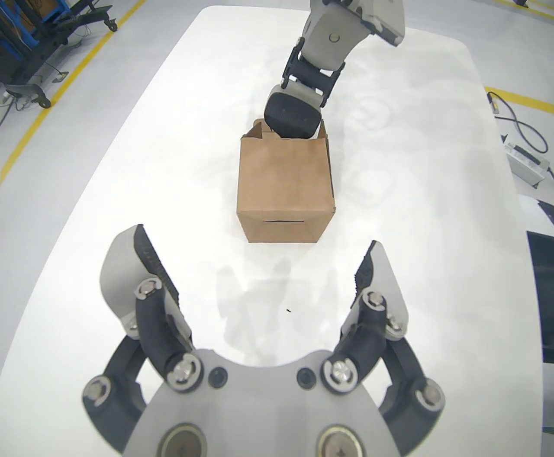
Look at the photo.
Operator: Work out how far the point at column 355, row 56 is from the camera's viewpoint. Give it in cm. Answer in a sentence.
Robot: The camera sees the point at column 355, row 56 at a depth of 36.7 centimetres.
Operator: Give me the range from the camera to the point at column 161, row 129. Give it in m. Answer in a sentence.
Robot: In camera coordinates, the point at column 161, row 129 has a depth of 0.315 metres.
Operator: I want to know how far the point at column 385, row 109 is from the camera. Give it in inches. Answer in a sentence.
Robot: Along the camera's viewing axis, the point at column 385, row 109 is 12.6 inches out.
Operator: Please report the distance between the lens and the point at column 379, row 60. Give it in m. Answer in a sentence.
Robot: The camera sees the point at column 379, row 60 at a depth of 0.365 metres.
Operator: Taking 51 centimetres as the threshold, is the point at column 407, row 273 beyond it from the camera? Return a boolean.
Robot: false
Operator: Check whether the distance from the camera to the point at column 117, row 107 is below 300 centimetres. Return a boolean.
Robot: true
